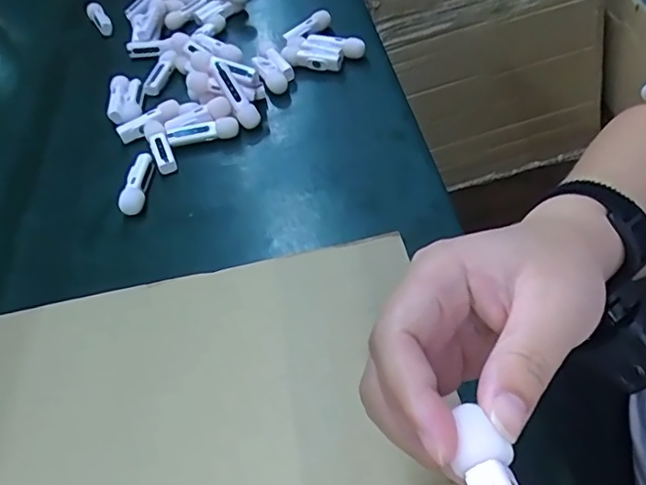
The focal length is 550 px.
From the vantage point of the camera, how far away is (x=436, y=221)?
1.356ft

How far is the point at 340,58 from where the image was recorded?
56.0 cm

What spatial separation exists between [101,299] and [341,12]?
420mm

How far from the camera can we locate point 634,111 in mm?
364

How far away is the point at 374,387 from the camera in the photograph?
206mm

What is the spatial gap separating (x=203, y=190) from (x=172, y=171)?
1.53 inches

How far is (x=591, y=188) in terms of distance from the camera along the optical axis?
27.6 centimetres

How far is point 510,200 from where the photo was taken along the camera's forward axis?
1.814 feet

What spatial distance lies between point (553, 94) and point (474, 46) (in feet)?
0.470

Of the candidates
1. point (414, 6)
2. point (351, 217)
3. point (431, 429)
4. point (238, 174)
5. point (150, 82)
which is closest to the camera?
point (431, 429)

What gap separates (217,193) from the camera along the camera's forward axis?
47.0 centimetres

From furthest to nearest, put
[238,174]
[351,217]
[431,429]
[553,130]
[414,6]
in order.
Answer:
[553,130] > [414,6] > [238,174] > [351,217] > [431,429]

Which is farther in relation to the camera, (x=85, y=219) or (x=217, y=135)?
(x=217, y=135)

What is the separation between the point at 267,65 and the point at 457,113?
0.296 m

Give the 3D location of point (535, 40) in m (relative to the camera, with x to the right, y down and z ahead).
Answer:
(0.272, -0.258, 0.701)

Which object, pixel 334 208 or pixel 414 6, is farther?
pixel 414 6

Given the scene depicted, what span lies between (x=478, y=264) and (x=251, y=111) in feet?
1.167

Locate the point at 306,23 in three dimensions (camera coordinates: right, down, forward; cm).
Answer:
(-1.9, -23.9, 59.7)

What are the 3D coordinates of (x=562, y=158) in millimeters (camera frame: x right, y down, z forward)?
(239, -84, 548)

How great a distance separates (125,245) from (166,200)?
6.2cm

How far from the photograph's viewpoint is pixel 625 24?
707 mm

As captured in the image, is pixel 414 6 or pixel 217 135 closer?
pixel 217 135

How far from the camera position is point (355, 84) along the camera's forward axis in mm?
555
